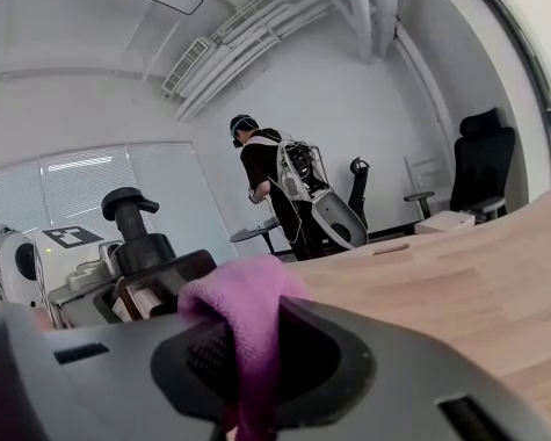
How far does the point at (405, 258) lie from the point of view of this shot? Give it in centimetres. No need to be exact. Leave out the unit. 40
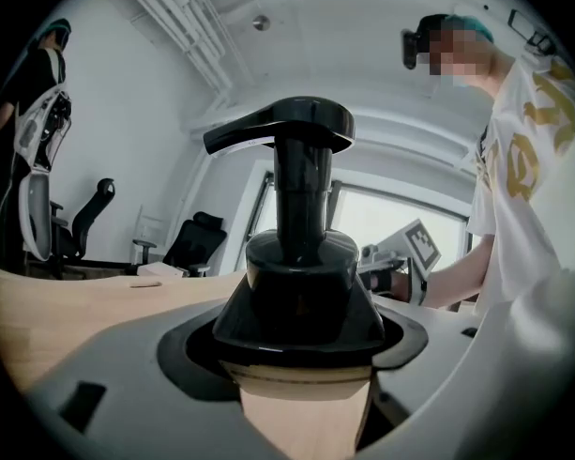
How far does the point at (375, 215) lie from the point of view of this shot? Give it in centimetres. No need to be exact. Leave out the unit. 134
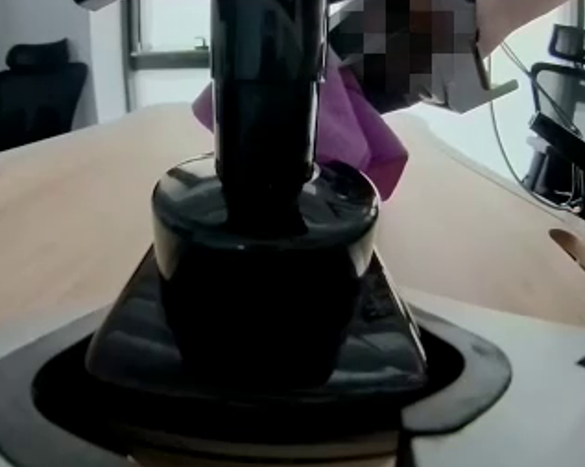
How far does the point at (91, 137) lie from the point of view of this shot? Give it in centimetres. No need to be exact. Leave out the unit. 38
